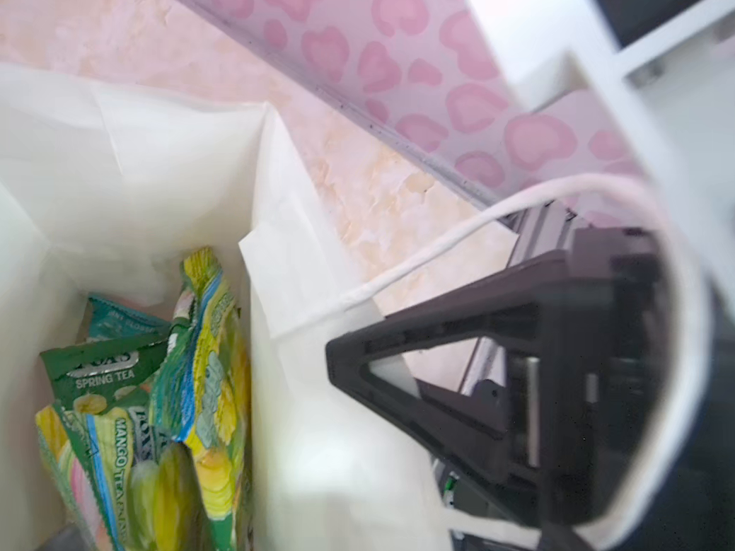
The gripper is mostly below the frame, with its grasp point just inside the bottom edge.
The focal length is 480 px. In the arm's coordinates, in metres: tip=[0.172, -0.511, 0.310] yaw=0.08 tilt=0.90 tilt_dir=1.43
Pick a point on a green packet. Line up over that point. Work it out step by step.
Green packet: pixel (145, 484)
Where the gripper would land: (238, 521)
Offset right in the picture ≈ -0.041 m
Offset up in the picture ≈ 0.014 m
Picture right, in the arm's axes = (cos(yaw), sin(yaw)) = (cos(0.08), sin(0.08)) = (0.997, 0.080)
Picture up, in the arm's axes = (-sin(yaw), cos(yaw)) = (-0.080, 0.997)
Move = offset right · picture right + offset up · picture up = -0.041 · (0.997, 0.080) + 0.014 · (-0.080, 0.997) = (-0.042, 0.011) m
New position = tip + move = (0.172, -0.511) + (-0.042, 0.011) = (0.130, -0.500) m
Length of the move = √((-0.042)² + 0.011²) = 0.043 m
Lined up already (within 0.02 m)? 0.043 ≥ 0.02, so no
